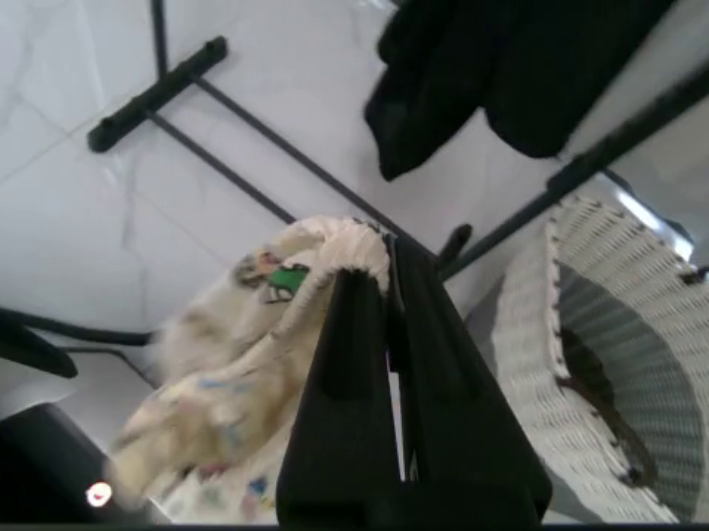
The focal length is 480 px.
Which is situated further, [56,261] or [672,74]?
[672,74]

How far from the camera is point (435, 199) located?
45.61 inches

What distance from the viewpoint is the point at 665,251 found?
2.248ft

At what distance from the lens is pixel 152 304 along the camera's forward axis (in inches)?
34.40

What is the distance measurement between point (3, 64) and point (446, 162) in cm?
99.6

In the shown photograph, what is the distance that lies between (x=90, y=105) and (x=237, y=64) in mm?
341

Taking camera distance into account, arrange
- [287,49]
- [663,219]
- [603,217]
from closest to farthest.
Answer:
[603,217]
[287,49]
[663,219]

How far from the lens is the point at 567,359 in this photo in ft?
3.154

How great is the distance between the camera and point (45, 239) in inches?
33.64

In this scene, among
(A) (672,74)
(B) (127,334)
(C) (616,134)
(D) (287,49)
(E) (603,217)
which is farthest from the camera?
(D) (287,49)

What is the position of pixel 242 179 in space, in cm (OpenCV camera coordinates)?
(-23.9, -18.5, 101.8)

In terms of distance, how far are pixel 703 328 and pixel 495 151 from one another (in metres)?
0.705

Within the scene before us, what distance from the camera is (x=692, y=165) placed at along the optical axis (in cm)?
119.8

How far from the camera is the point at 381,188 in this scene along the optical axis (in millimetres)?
1123

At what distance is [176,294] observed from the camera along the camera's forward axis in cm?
89.2

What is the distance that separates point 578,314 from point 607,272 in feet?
0.439

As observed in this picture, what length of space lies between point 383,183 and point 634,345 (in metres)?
0.608

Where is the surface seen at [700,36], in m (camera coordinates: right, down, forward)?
(0.684, -0.454, 0.954)

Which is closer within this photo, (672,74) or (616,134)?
(616,134)

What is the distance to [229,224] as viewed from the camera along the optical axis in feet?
3.193

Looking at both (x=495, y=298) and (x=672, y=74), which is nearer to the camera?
(x=495, y=298)

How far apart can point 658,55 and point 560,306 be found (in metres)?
0.605

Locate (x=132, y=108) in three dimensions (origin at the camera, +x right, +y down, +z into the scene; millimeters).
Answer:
(-456, -323, 964)
